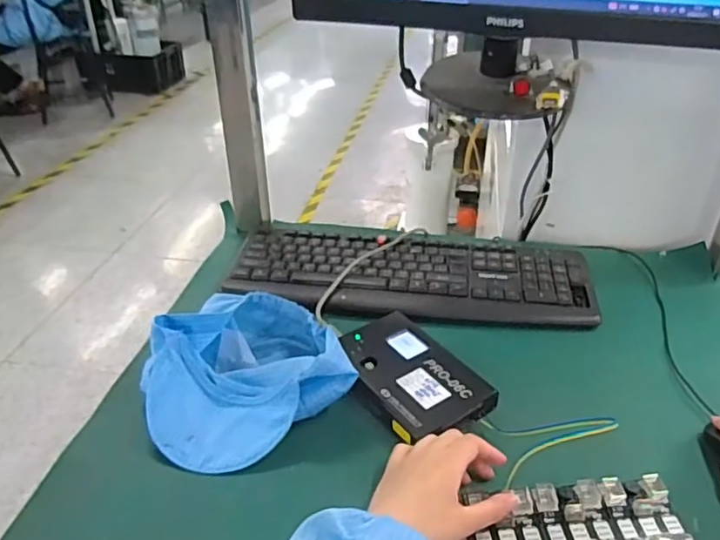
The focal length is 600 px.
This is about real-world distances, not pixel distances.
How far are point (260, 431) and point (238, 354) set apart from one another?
9.8 cm

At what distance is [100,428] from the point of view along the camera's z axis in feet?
1.83

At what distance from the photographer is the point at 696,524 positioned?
1.518 ft

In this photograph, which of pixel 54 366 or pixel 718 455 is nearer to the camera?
pixel 718 455

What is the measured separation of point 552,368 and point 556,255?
18.7 centimetres

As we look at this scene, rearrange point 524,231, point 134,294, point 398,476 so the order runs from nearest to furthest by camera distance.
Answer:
point 398,476
point 524,231
point 134,294

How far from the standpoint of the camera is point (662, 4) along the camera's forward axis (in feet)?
1.80

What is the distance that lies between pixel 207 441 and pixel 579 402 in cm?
35.4

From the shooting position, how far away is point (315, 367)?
536 millimetres

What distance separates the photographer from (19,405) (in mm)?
1606

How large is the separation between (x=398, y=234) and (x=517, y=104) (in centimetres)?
25.7

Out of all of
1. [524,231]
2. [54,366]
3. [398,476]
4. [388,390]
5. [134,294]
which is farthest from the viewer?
[134,294]

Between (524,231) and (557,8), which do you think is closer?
(557,8)

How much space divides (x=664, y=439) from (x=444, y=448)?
0.725 ft

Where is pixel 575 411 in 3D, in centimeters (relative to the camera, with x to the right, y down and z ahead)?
(21.1, 13.8, 57.2)

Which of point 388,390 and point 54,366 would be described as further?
point 54,366

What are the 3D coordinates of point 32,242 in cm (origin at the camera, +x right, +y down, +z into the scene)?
(-116.1, -9.7, 220.5)

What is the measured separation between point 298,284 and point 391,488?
0.31 metres

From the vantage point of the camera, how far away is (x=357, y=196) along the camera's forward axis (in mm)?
2568

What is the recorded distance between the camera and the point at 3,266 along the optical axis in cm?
203.0

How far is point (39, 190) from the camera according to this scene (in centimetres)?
257.9

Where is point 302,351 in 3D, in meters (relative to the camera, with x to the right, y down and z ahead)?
(-0.060, 0.086, 0.634)

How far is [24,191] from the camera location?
2.54 m
